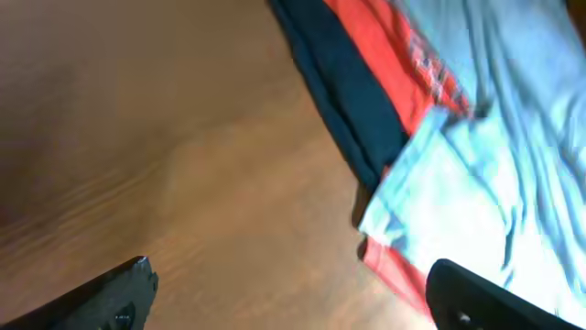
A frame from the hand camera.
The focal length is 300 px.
Q: Along the tool's pointing axis, how far past the tip is the pale blue cloth at x=476, y=174? Round it. Write numbers in words.
A: Nineteen centimetres.
Q: How far left or right of the fingertips is the pale blue cloth at x=476, y=174? Round it. Write numbers in words.
A: Eighteen centimetres to the right.
